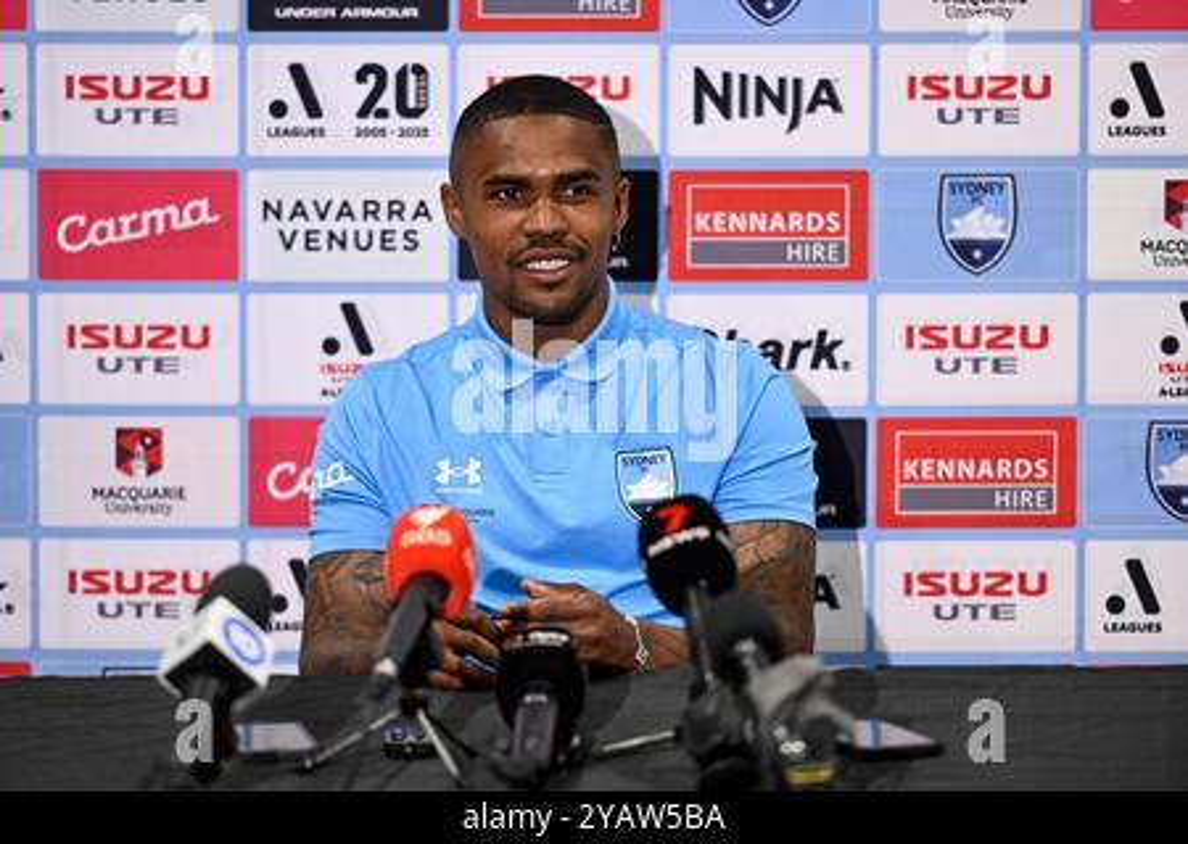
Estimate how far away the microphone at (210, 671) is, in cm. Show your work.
Edge pixels: (262, 572), (176, 756)
Physical size across the line of sight ~ 13.7 cm
Size in pixels = sqrt((262 - 176)**2 + (756 - 572)**2) = 203 px
Focal length ~ 2980 px
Distance = focal length * physical size / size in pixels = 2980 * 13.7 / 203 = 201.1 cm
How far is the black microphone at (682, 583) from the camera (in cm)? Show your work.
Edge pixels: (657, 501), (712, 683)
Physical size across the line of sight ~ 13.1 cm
Size in pixels = sqrt((712 - 657)**2 + (683 - 501)**2) = 190 px
Distance = focal length * physical size / size in pixels = 2980 * 13.1 / 190 = 205.5 cm
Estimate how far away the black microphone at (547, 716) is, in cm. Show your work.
Edge pixels: (540, 629), (540, 783)
Physical size across the line of sight ~ 10.7 cm
Size in pixels = 783 - 629 = 154 px
Distance = focal length * physical size / size in pixels = 2980 * 10.7 / 154 = 207.1 cm
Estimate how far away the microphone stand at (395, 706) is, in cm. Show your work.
Edge pixels: (301, 757), (471, 756)
Physical size across the line of sight ~ 11.7 cm
Size in pixels = sqrt((471 - 301)**2 + (757 - 756)**2) = 170 px
Distance = focal length * physical size / size in pixels = 2980 * 11.7 / 170 = 205.1 cm
